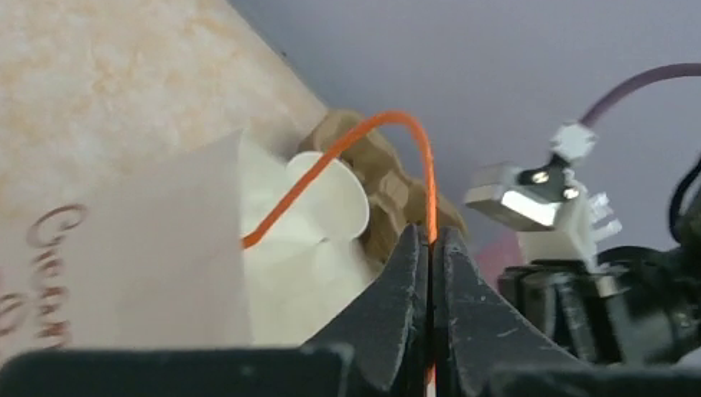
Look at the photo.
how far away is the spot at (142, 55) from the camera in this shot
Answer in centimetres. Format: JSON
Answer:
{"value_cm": 66.7}
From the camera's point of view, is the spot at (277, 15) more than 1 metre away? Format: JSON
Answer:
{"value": false}
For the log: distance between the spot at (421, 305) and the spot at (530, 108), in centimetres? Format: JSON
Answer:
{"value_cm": 71.3}
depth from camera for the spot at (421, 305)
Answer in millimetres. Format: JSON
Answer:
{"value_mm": 102}
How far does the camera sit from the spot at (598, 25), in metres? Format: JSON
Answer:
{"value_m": 0.680}
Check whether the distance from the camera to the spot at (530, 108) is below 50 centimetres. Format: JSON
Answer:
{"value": false}
